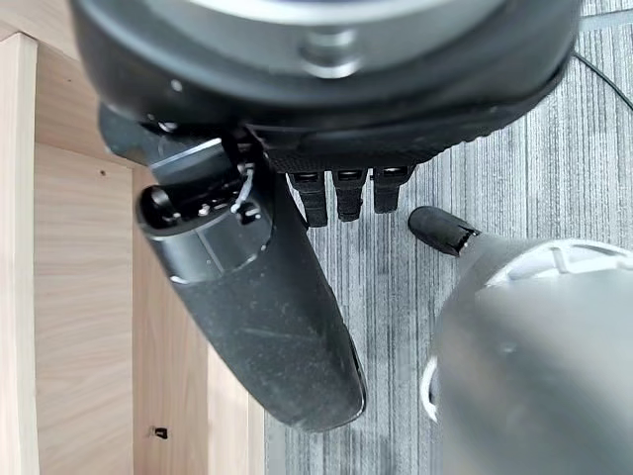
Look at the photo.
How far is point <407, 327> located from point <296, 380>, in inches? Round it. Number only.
22
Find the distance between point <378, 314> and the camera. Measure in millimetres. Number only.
606
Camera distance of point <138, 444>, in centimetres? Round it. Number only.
65
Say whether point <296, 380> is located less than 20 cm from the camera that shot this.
Yes
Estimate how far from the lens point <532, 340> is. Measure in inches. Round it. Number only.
5
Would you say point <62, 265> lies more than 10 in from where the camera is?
Yes
